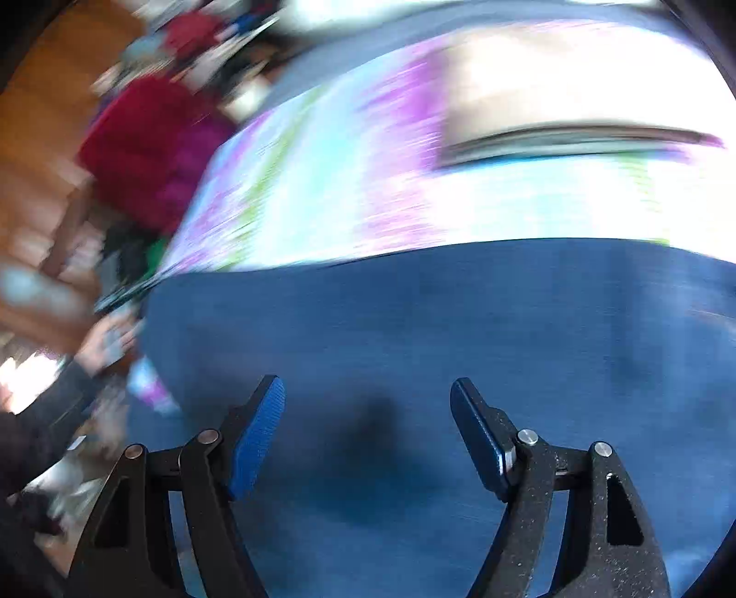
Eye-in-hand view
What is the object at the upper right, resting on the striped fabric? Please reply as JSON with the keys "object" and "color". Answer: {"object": "folded cloth-like item", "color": "beige"}
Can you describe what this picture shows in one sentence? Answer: A blurry wrist-camera view shows a black two-fingered gripper with blue pads open over a large dark blue cloth, with a brightly striped fabric and a folded beige item beyond it and a cluttered wooden floor to the left.
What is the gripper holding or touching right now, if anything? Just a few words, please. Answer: Nothing visible between its fingers.
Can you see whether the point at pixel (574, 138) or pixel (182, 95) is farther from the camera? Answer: Comparing pixel (182, 95) and the point at pixel (574, 138), the more distant object is pixel (182, 95).
